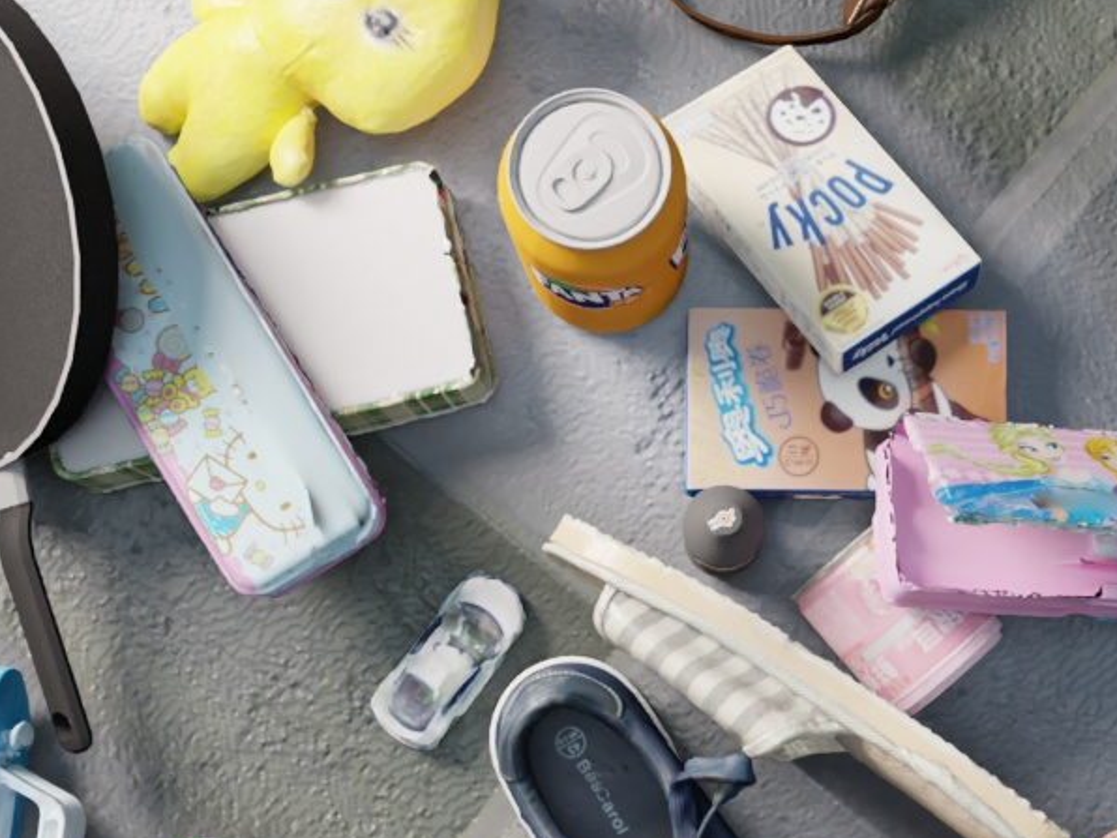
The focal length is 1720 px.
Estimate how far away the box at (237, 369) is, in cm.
76.0
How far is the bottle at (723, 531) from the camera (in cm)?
76.8
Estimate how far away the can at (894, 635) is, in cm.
78.7
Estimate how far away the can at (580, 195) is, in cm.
76.4
